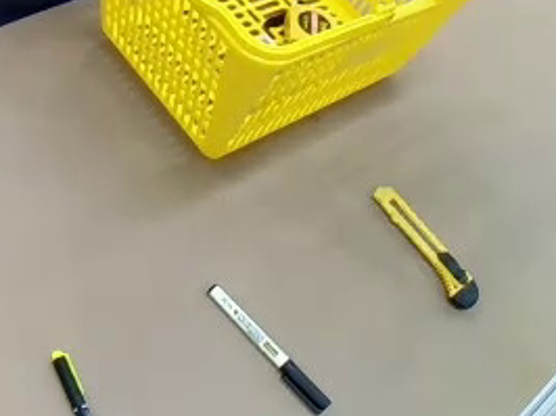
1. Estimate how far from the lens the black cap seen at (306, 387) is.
23.5in
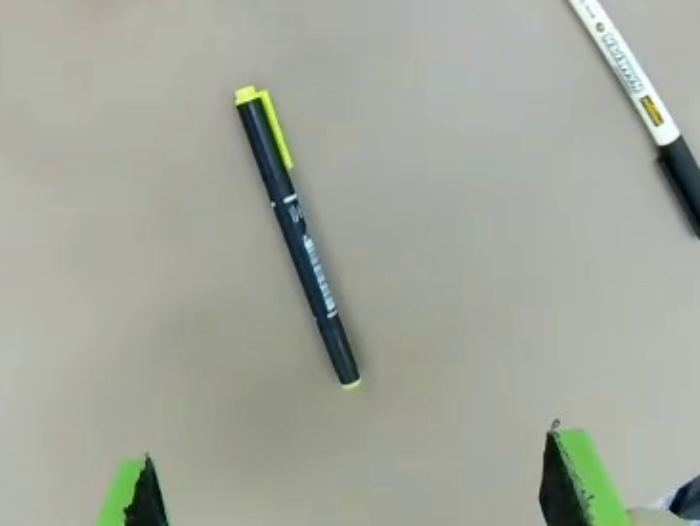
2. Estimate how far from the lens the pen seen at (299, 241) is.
11.1in
